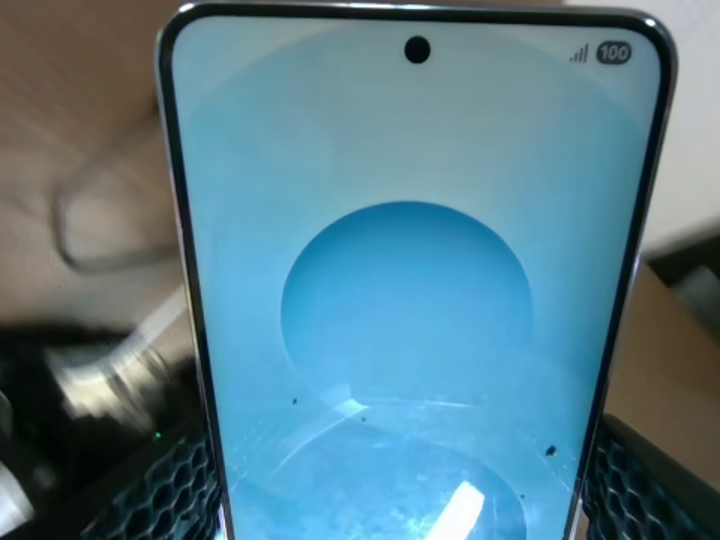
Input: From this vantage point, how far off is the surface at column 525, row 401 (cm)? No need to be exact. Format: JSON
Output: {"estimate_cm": 8}
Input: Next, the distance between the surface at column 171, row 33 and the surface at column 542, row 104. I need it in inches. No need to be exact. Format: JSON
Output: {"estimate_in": 2}
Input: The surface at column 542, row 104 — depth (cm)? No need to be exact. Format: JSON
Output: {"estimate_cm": 6}
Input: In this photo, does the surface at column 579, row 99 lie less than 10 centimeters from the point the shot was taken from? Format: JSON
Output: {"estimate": true}
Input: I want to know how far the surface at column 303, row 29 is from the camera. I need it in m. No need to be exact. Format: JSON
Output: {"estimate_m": 0.06}
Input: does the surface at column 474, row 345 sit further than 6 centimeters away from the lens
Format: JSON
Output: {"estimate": true}
